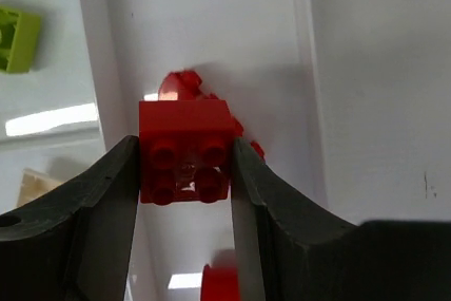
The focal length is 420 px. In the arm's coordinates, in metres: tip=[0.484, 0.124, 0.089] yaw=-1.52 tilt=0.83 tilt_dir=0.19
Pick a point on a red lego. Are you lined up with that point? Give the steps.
Red lego: at (185, 134)
Spot straight below the gripper: (184, 147)
Gap right in the image ≈ 0.003 m
Gap up in the image ≈ 0.007 m
Image right, in the arm's axes = (cos(yaw), sin(yaw)) = (cos(-1.52), sin(-1.52)) = (0.051, -0.999)
Image up, in the arm's axes = (-sin(yaw), cos(yaw)) = (0.999, 0.051)
Move = gap right × image right + gap up × image up = 0.003 × (0.051, -0.999) + 0.007 × (0.999, 0.051) = (0.007, -0.003) m
Goal = tip + move = (0.484, 0.124) + (0.007, -0.003) = (0.491, 0.121) m
Distance to move = √(0.007² + (-0.003)²) = 0.008 m
Lined up (within 0.02 m)? 0.008 < 0.02, so yes
